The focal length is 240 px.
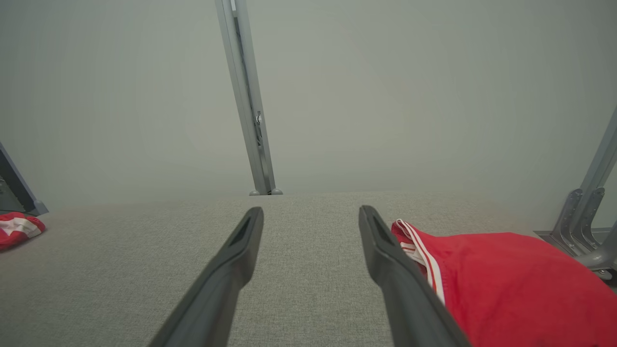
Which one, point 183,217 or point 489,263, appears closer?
point 489,263

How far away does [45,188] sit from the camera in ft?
3.04

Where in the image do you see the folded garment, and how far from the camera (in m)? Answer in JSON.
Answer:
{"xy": [510, 284], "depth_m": 0.235}

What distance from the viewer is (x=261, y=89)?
0.69 metres

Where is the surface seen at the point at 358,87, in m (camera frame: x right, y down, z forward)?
(0.140, -0.291, 0.659)

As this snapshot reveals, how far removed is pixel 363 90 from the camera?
2.171 ft

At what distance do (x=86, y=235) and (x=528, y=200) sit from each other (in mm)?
1159

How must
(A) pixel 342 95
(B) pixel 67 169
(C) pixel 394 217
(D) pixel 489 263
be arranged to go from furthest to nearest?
1. (B) pixel 67 169
2. (A) pixel 342 95
3. (C) pixel 394 217
4. (D) pixel 489 263

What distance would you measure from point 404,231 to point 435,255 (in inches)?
2.08

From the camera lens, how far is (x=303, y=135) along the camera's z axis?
2.435 ft

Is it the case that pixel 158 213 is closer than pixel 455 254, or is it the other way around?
pixel 455 254

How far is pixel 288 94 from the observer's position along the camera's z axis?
691 millimetres

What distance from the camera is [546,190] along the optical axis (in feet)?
2.35

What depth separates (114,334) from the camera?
0.806 feet

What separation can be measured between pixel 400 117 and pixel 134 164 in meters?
0.90

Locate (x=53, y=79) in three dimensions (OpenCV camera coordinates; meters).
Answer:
(-0.813, -0.362, 0.715)

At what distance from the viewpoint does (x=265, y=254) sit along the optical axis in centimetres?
33.4

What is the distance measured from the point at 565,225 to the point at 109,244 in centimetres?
122.7
